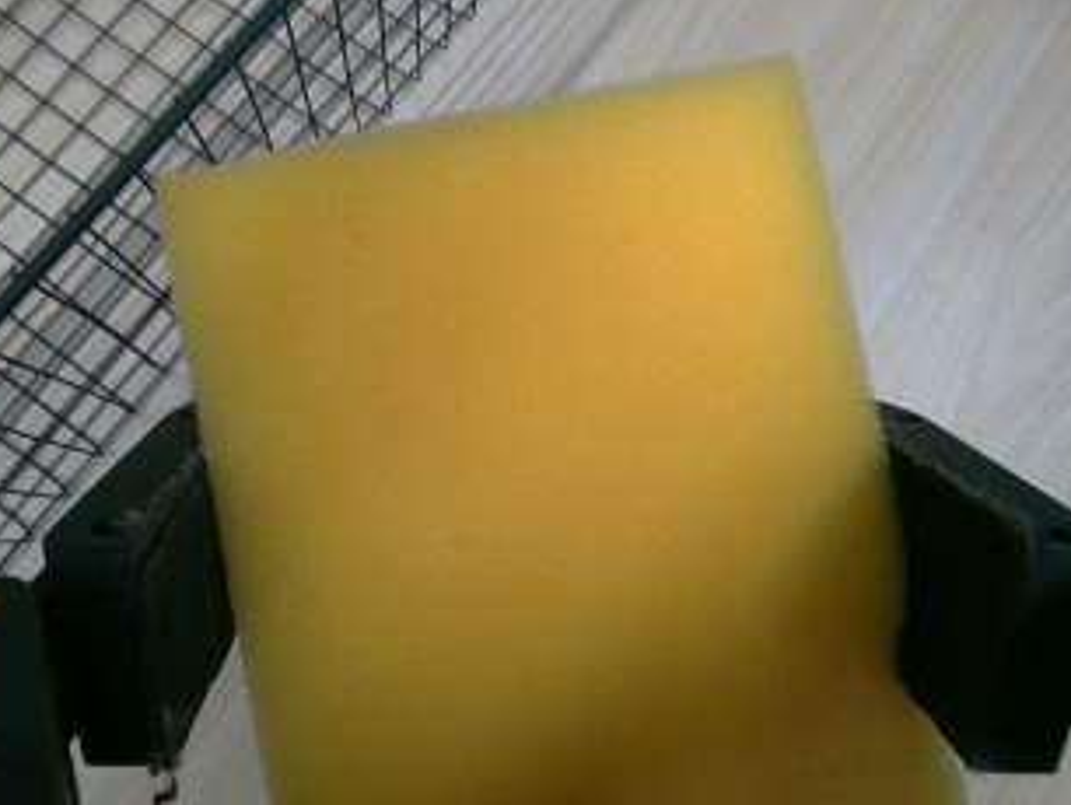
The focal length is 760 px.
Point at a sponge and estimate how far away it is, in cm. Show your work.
Location: (533, 453)
Opposite edges: (230, 550), (876, 427)
Span in pixels = √((876 - 230)² + (550 - 427)²) = 658 px
Actual span ≈ 6.8 cm
Depth = focal length · actual span / span in pixels = 760 · 6.8 / 658 = 7.9 cm
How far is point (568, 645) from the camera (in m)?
0.07
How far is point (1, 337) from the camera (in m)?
0.20
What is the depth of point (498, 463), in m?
0.07
